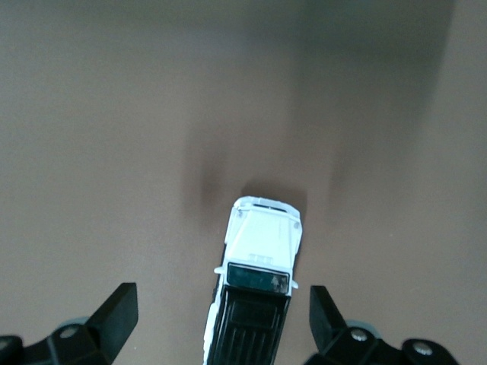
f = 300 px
The left/right gap between the gripper fingers and the white jeep toy at <256, 284> measures 1.8 centimetres to the right.
Projected onto the approach axis, the distance from the fingertips to the white jeep toy at <256, 284> comes to 2.2 centimetres.
